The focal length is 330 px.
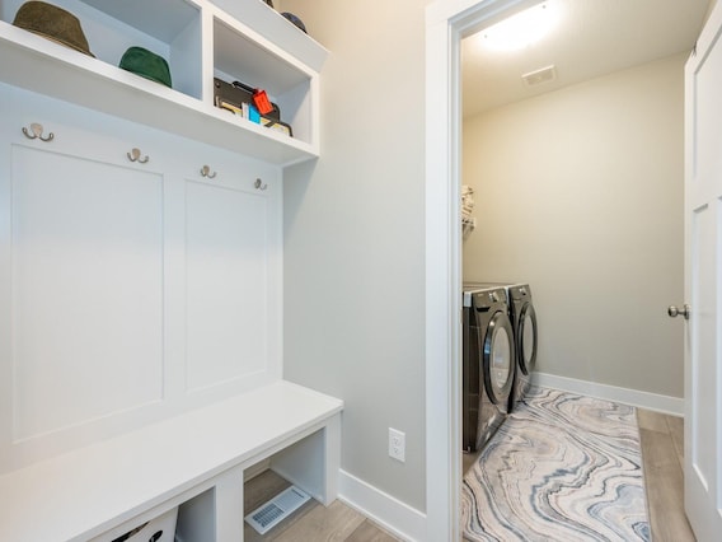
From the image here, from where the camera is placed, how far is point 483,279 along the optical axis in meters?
3.24

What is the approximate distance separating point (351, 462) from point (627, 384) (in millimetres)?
2377

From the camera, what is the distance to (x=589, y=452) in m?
1.99

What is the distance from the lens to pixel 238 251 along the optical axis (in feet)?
5.30

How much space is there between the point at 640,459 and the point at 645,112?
92.5 inches

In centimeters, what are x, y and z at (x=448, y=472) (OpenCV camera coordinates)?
(31, 74, 124)

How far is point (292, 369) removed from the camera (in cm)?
178

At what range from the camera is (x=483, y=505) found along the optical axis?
1563 mm

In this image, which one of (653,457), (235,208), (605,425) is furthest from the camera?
(605,425)

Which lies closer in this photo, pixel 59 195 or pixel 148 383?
pixel 59 195

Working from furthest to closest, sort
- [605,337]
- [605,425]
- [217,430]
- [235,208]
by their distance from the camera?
[605,337], [605,425], [235,208], [217,430]

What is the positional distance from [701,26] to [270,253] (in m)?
2.92

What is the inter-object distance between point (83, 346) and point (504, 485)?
1.97 meters

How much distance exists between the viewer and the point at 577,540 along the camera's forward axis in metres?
1.38

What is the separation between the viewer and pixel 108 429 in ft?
3.97

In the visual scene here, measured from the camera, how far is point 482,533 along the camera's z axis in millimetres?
1410

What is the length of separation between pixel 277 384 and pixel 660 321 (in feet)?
9.02

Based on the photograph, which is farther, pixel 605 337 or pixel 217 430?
pixel 605 337

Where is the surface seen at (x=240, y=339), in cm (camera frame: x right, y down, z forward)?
(-61, 34, 164)

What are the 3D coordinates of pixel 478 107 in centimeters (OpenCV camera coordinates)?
(107, -151, 313)

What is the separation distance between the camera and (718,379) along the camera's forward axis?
1111 mm

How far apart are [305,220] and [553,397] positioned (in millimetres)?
2505

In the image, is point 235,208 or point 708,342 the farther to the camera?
point 235,208
